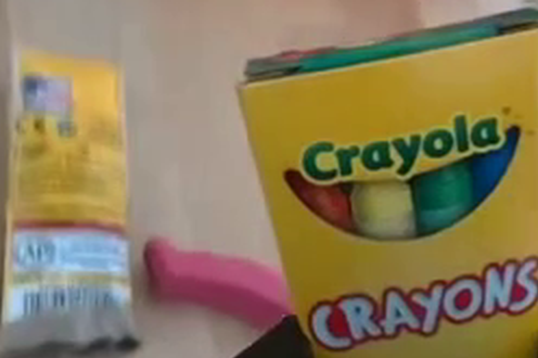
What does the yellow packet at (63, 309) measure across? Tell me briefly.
The yellow packet at (63, 309) is roughly 3.2 centimeters across.

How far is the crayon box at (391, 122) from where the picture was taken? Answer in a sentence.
In camera coordinates, the crayon box at (391, 122) has a depth of 8.6 centimeters.

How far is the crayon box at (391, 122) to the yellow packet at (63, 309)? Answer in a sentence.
The distance of the crayon box at (391, 122) from the yellow packet at (63, 309) is about 13.9 centimeters.

